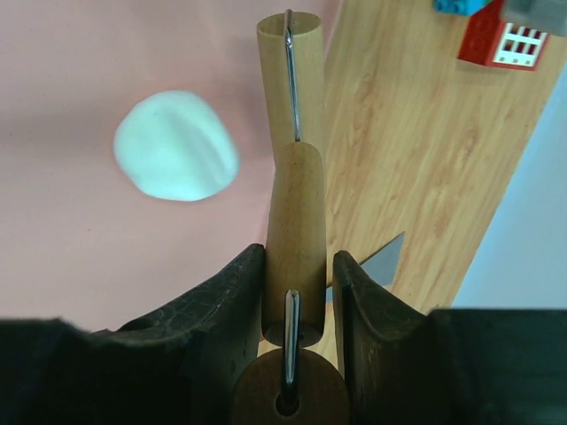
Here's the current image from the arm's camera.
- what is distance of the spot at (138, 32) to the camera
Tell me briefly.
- Somewhere near 0.203 metres.
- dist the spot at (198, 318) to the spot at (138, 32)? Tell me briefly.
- Looks like 0.176 metres.
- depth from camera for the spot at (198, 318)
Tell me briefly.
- 0.084 metres from the camera.
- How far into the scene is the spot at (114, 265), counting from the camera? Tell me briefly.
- About 0.262 metres.
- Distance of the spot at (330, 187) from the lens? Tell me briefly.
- It's about 0.340 metres away.
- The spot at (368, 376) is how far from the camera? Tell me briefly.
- The camera is 0.065 metres from the spot at (368, 376).
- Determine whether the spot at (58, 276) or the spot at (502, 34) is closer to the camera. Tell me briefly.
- It's the spot at (58, 276).
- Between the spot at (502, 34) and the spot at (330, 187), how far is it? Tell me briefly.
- Close to 0.200 metres.
